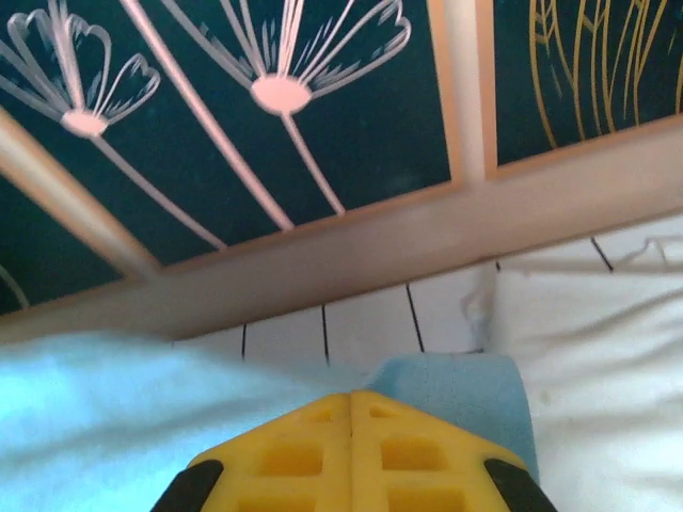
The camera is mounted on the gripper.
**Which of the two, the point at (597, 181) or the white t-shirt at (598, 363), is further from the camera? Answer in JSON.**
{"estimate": "point at (597, 181)"}

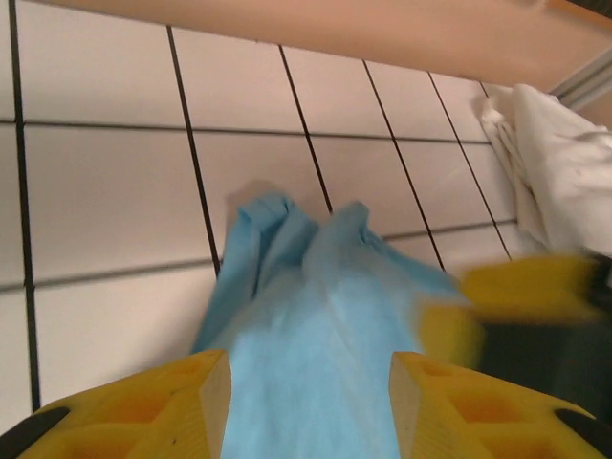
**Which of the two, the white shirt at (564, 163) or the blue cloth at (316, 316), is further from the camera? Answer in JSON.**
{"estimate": "white shirt"}

